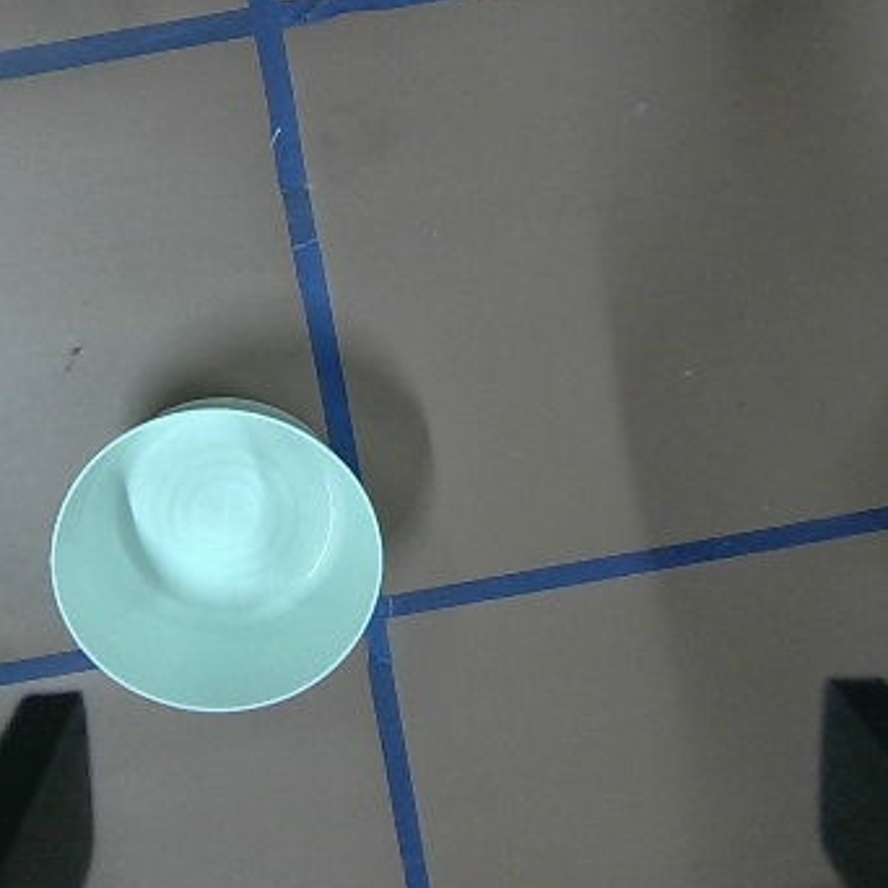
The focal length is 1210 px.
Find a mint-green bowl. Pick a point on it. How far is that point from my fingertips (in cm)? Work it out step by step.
Where the fingertips would meet: pixel (447, 712), depth ≈ 16.0 cm
Mint-green bowl: pixel (216, 538), depth ≈ 47.5 cm
Ahead = object depth − fingertip depth = 47.5 − 16.0 = 31.5 cm
Right of the fingertips ≈ -6.8 cm
Down from the fingertips ≈ 4.5 cm
Distance = √(ahead² + right² + down²) = √(31.5² + (-6.8)² + 4.5²) = 32.5 cm
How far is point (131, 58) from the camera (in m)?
0.431
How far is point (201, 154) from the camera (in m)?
0.440
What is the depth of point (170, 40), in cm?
43.0
